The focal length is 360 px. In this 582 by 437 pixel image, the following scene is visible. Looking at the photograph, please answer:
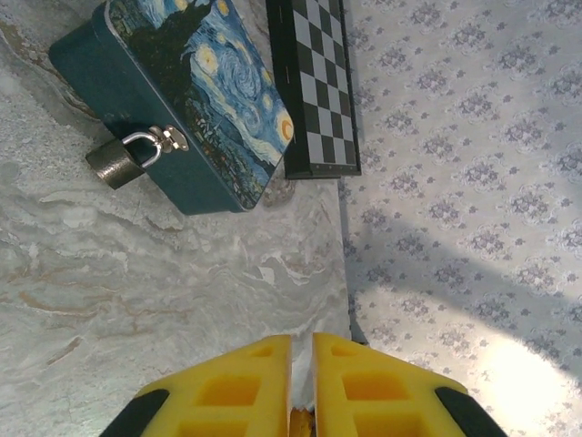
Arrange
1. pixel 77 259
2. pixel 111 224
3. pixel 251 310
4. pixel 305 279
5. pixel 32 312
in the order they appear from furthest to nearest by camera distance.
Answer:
1. pixel 305 279
2. pixel 251 310
3. pixel 111 224
4. pixel 77 259
5. pixel 32 312

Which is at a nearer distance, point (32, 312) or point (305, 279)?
point (32, 312)

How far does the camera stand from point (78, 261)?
253mm

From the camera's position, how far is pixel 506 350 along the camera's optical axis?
594 millimetres

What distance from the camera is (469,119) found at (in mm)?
601

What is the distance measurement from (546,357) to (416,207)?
31.6 centimetres

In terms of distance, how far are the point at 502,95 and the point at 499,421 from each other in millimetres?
547

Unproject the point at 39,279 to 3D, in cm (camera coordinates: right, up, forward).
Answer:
(-16.8, -3.9, 23.1)

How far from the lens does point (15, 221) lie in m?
0.22

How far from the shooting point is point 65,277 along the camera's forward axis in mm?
244

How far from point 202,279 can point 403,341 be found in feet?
1.57

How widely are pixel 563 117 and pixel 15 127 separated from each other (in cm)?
66.8

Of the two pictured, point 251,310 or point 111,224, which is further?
point 251,310

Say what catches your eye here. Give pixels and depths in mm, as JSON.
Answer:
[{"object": "padlock", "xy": [116, 164], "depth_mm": 260}]

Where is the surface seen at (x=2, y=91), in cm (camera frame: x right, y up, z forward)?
(-18.4, 8.0, 22.1)

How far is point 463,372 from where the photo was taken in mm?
630

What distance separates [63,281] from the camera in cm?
24.3

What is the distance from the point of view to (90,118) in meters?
0.27
